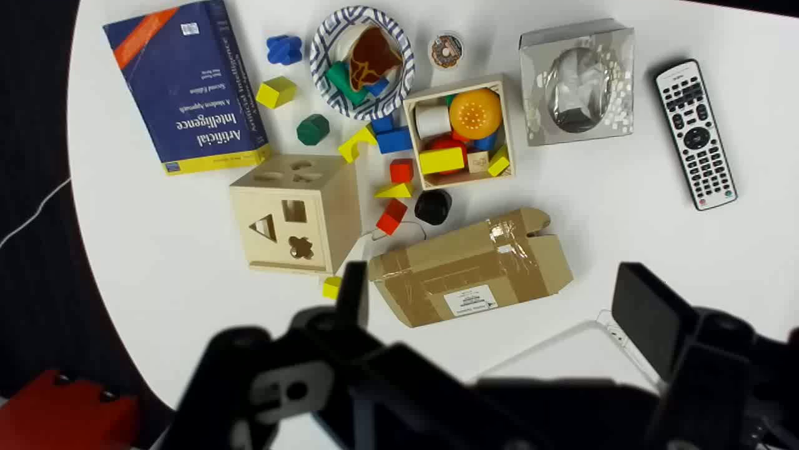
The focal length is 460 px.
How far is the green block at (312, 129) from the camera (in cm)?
73.1
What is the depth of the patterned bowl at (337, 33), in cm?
66.8
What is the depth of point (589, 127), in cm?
56.1
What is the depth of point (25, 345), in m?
2.583
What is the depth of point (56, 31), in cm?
167.8
